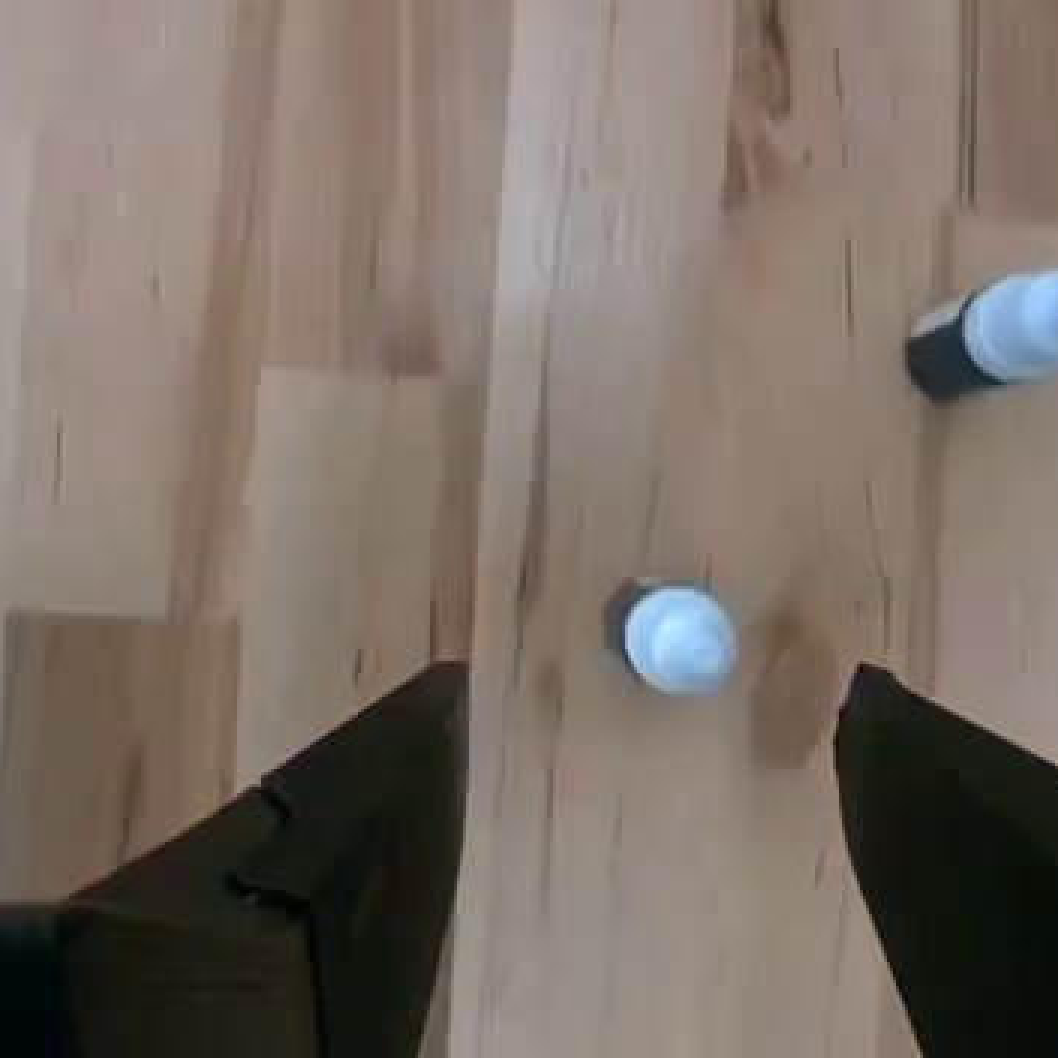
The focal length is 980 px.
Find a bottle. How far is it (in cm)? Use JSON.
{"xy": [1011, 332], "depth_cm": 16.5}
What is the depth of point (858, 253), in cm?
20.1
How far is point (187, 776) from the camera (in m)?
0.188
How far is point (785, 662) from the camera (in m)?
0.200
